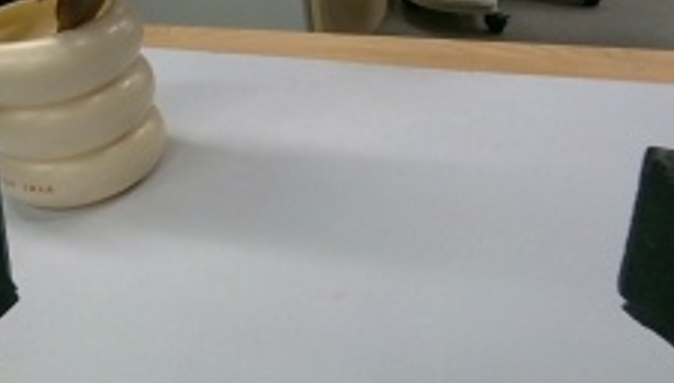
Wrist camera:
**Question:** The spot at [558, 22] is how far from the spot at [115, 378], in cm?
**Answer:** Roughly 197 centimeters.

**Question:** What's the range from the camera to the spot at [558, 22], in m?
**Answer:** Depth: 1.99 meters.

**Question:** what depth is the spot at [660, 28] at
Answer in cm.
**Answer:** Approximately 190 centimeters.

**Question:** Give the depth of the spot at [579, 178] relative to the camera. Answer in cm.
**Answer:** Close to 34 centimeters.

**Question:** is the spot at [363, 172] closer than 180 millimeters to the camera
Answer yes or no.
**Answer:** No.

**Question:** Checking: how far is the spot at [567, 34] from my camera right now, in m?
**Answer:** Its depth is about 1.93 meters.

